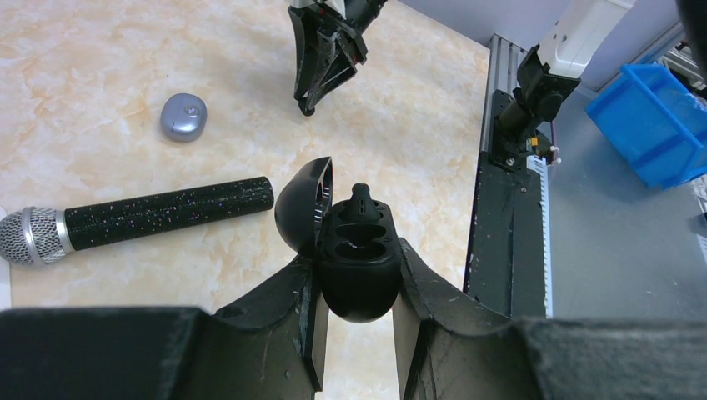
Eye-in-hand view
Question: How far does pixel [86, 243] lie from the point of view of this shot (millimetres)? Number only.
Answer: 313

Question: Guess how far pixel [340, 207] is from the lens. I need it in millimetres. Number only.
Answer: 132

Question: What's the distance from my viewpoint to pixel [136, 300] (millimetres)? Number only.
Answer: 331

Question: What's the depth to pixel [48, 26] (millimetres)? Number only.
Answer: 448

